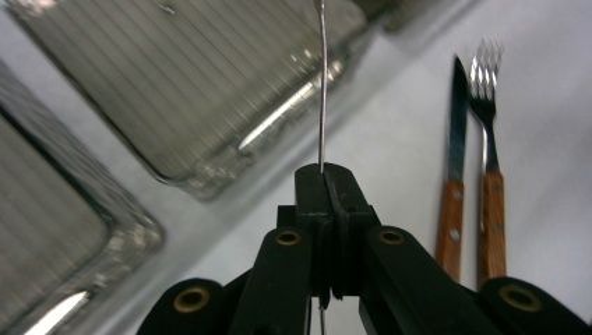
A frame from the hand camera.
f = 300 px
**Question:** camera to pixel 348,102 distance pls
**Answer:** 22.6 centimeters

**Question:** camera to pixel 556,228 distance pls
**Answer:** 22.1 centimeters

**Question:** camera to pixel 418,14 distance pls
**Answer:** 23.6 centimeters

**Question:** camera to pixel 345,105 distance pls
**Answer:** 22.5 centimeters

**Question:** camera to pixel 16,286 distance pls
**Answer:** 17.2 centimeters

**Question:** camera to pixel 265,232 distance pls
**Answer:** 19.7 centimeters

